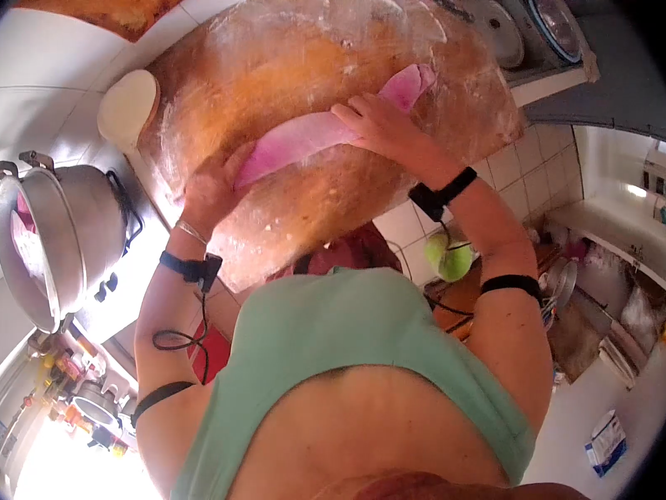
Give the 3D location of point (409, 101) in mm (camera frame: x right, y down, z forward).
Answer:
(145, -273, 401)

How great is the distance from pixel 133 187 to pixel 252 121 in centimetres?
35.6

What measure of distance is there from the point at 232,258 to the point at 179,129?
1.015 ft

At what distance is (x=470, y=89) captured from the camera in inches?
17.40

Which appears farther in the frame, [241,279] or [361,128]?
[241,279]

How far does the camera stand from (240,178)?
0.404 m

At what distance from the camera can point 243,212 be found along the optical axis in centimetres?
49.9

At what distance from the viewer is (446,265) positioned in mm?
1570

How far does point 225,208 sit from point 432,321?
1.162 ft

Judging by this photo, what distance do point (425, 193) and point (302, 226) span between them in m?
0.254

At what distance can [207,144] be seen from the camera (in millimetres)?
441

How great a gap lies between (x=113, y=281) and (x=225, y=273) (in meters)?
0.424

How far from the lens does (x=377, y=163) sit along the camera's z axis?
0.492 metres

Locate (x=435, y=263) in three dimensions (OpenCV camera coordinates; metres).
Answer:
(0.648, 0.086, 1.525)

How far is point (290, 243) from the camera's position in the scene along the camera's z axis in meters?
0.533

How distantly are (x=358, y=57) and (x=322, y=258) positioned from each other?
426 mm

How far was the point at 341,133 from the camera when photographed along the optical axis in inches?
15.86

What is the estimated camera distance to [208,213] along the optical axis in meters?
0.376

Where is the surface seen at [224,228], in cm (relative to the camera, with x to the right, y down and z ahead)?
(-22.8, -4.7, 50.7)
